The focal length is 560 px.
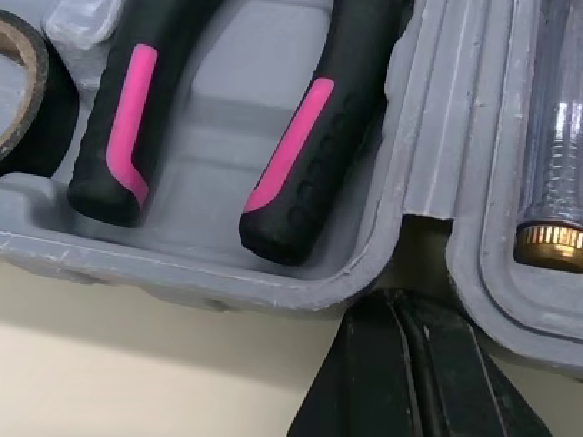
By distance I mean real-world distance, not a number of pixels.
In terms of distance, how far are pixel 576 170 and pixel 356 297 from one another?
1.66 inches

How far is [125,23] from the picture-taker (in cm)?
10.9

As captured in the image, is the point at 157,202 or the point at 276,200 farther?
the point at 157,202

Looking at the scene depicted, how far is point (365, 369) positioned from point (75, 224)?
6.2 cm

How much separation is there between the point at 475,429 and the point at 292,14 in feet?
0.296

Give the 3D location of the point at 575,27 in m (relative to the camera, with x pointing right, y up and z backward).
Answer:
(0.052, 0.035, -0.099)

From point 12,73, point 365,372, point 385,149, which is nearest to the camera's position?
point 365,372

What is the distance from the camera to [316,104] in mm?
94

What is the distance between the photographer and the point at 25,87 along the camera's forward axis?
11.6 centimetres

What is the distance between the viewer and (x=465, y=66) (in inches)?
3.60

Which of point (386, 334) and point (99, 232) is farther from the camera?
point (99, 232)

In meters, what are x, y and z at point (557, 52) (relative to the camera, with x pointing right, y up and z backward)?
(0.047, 0.030, -0.097)

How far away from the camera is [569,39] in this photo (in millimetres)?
98

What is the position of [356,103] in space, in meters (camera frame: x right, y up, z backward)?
(0.011, 0.019, -0.095)

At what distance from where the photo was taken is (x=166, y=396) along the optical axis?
10.0 cm

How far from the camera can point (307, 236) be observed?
89 mm

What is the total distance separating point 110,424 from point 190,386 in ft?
0.051

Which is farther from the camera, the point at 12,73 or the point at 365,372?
the point at 12,73

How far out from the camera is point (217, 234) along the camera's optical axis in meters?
0.104

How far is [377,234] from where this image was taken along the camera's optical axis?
0.268 ft

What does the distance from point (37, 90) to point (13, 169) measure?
16mm

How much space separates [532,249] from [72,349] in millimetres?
83

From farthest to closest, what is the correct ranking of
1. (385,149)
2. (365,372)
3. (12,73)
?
(12,73), (385,149), (365,372)
